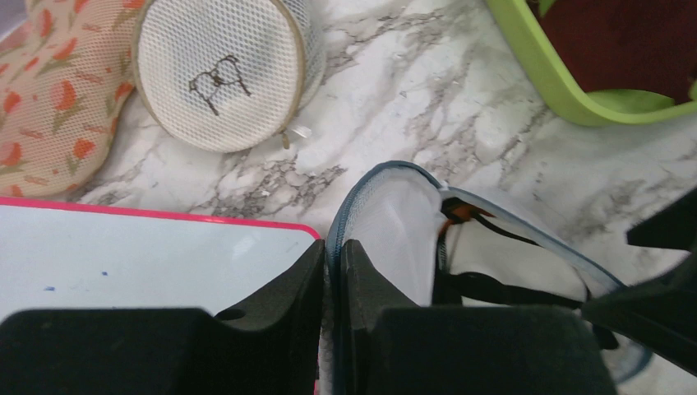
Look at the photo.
Hit the bag at (458, 246) sideways toward the farthest side edge of the frame. Which way is that, right or left? Answer: Left.
Does dragging the dark red garment at (623, 40) leftward take it away from the middle of the image? Answer: No.
Would it be wrong to say the part of the dark red garment at (623, 40) is in the left half of the picture? Answer: Yes.
Of two statements, 'the bag at (458, 246) is left of the centre' and 'the bag at (458, 246) is right of the centre', which is false, the first or the second? Answer: The first.
